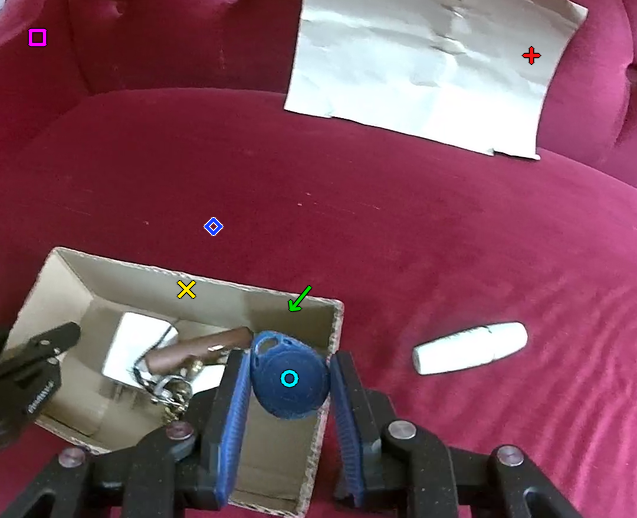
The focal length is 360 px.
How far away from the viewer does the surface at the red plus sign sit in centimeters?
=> 31.6 cm
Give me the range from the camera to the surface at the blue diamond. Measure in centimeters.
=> 30.5 cm
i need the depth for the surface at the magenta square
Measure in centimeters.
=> 34.1 cm
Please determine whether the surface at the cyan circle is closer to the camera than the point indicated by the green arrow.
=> yes
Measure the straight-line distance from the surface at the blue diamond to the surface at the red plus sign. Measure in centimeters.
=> 39.5 cm
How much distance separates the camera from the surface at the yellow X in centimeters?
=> 21.7 cm
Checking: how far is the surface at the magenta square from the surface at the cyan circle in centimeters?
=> 59.5 cm
